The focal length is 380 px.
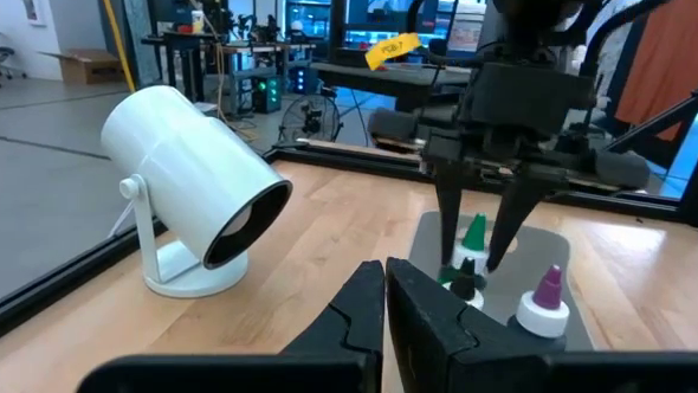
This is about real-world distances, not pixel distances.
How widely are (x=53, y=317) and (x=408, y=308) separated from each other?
378 mm

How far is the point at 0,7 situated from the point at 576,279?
668.7 centimetres

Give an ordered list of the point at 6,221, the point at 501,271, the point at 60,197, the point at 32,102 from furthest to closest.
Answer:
the point at 32,102, the point at 60,197, the point at 6,221, the point at 501,271

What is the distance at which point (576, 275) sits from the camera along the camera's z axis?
456 millimetres

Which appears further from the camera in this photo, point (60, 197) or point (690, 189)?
point (60, 197)

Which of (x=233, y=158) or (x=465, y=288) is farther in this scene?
(x=233, y=158)

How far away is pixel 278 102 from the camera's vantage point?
14.487 ft

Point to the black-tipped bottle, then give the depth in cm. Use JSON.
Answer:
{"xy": [464, 276], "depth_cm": 23.2}

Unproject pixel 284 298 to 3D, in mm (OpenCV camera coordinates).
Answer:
(-64, 101, 377)

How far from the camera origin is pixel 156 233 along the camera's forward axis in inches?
18.29

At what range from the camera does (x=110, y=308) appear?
34.6 cm

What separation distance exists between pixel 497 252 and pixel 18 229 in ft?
8.19

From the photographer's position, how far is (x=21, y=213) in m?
2.10

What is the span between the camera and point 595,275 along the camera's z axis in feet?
1.51

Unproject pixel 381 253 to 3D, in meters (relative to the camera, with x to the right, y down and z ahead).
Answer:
(0.040, 0.070, 0.470)

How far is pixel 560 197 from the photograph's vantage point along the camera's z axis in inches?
26.20

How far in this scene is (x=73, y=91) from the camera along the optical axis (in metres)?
4.93

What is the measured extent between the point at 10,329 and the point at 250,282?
0.656ft
